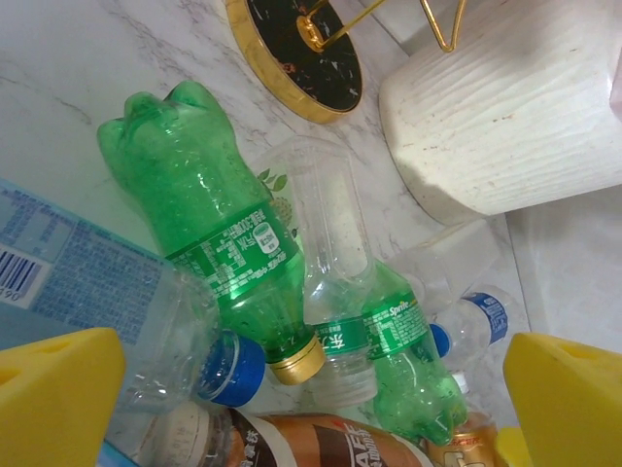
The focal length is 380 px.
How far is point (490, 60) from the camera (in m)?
0.349
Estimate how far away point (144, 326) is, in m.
0.132
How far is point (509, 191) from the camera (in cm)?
39.7
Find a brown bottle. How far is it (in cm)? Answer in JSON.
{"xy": [195, 437], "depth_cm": 15.7}
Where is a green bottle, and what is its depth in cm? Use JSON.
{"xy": [171, 153], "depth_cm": 17.0}
